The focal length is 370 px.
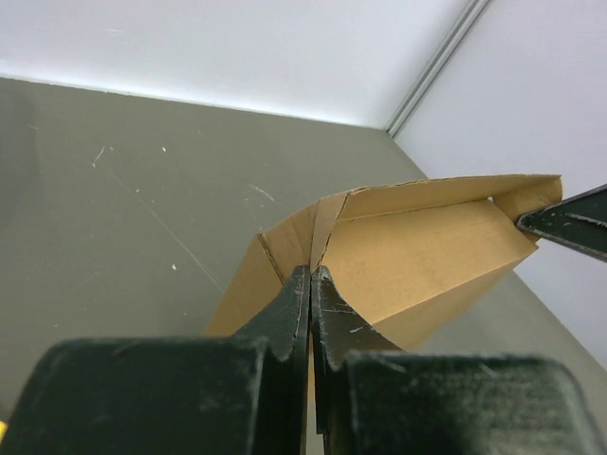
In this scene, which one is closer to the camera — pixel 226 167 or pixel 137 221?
pixel 137 221

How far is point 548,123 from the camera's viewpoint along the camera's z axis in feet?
2.184

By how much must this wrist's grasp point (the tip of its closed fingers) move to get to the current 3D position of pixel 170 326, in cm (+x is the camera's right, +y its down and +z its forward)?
(-11.9, 6.5, 16.5)

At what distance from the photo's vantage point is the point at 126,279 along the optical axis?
1.068 ft

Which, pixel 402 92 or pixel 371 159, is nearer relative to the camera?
pixel 371 159

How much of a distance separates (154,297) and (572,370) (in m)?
0.586

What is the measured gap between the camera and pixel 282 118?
0.677m

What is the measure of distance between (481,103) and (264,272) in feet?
2.459

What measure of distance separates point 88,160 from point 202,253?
16.5 centimetres

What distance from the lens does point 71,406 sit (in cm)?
3.1

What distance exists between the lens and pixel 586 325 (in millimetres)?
635

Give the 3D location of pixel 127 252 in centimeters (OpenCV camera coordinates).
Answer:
(-16.9, 2.3, 34.4)

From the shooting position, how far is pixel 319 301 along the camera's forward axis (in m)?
0.104

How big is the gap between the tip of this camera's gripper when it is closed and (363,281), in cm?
5.8

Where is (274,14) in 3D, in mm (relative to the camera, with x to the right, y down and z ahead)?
(-52, -328, 564)

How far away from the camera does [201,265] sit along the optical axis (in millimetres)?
372

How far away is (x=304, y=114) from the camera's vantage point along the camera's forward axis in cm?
75.0

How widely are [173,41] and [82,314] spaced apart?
405mm

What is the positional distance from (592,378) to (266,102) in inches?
27.19

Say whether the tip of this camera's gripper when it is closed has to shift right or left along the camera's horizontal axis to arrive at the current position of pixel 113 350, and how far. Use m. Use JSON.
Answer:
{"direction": "left", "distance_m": 0.019}

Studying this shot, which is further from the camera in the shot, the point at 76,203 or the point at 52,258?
the point at 76,203

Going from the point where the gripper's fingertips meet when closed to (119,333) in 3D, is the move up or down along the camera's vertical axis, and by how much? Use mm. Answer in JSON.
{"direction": "down", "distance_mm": 64}

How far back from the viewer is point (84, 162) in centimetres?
39.6

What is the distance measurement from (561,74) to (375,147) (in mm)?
348

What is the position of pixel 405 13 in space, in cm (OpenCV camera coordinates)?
(18.2, -40.3, 68.9)

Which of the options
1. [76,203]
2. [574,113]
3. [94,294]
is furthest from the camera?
[574,113]

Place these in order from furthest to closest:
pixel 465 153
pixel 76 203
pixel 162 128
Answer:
pixel 465 153, pixel 162 128, pixel 76 203
